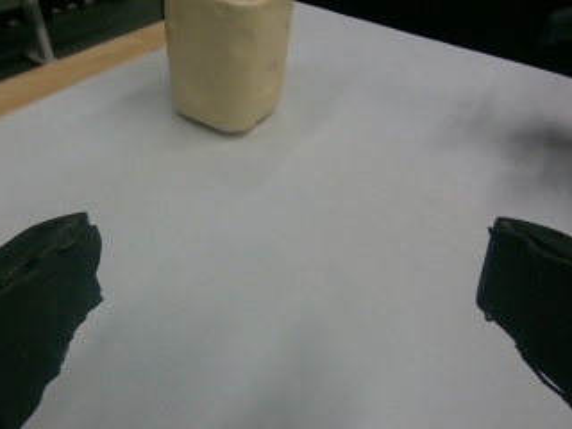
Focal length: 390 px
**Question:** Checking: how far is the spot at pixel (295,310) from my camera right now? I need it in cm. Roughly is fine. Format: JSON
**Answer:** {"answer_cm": 23}

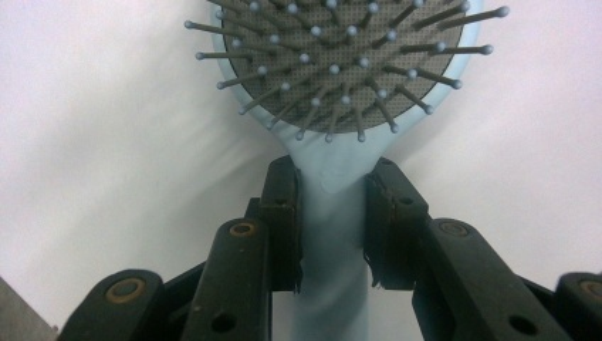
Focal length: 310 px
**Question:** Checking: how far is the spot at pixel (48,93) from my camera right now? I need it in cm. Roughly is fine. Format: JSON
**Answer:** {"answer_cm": 12}

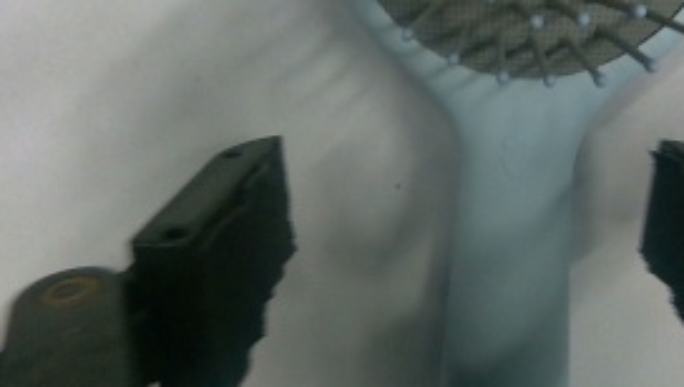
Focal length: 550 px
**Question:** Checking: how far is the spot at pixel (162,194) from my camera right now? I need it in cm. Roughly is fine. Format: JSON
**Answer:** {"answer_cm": 13}

